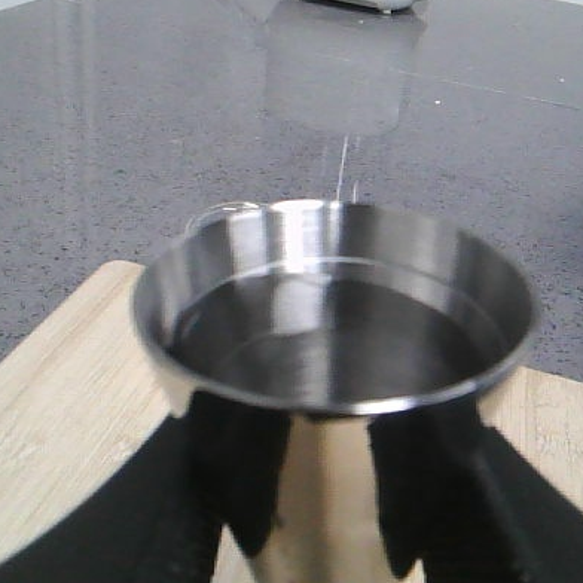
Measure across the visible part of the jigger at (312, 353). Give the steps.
Physical size ≈ 4.7 cm
Endpoints: (226, 522), (386, 210)
Size in the image = √((386 − 226)² + (522 − 210)²) = 351 px
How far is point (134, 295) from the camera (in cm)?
8.8
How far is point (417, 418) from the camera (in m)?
0.069
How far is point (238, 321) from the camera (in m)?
0.105
